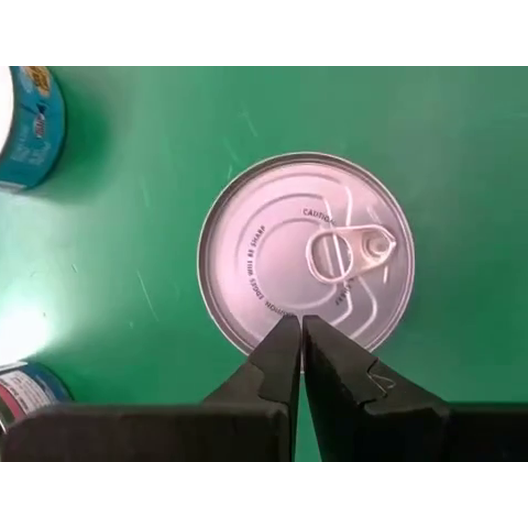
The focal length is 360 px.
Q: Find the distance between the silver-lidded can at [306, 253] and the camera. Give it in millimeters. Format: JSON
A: {"value_mm": 134}
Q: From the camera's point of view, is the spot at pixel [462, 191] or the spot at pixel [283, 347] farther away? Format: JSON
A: {"value": "spot at pixel [462, 191]"}
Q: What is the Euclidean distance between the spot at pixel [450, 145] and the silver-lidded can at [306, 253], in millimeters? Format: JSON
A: {"value_mm": 79}
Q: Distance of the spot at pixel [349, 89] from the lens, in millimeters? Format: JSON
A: {"value_mm": 159}
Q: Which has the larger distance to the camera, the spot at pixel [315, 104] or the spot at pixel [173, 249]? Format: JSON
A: {"value": "spot at pixel [173, 249]"}
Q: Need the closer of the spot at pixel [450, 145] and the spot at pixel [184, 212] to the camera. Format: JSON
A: {"value": "spot at pixel [450, 145]"}
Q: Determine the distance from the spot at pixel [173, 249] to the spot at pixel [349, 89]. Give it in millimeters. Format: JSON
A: {"value_mm": 116}
